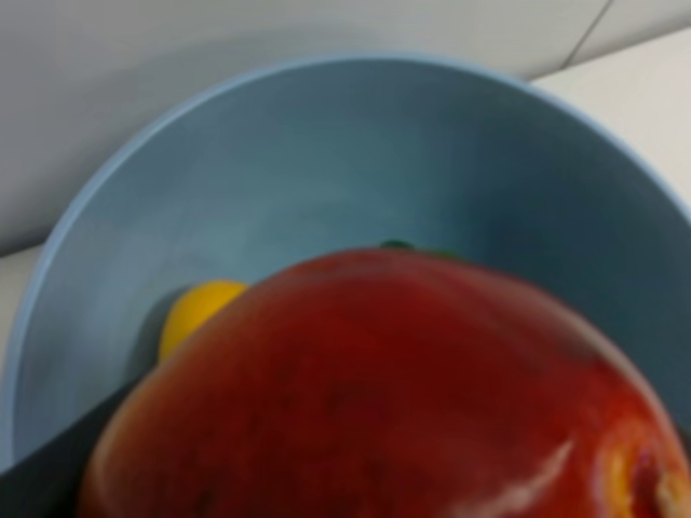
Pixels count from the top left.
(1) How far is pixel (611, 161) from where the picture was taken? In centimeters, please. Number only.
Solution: 23
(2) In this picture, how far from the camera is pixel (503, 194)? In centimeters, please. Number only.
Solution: 26
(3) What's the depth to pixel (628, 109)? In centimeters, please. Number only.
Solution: 36
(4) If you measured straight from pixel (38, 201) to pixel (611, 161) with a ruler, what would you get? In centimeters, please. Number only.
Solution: 22
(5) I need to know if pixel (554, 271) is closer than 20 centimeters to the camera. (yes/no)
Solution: no
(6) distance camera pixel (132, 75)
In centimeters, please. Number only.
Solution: 23
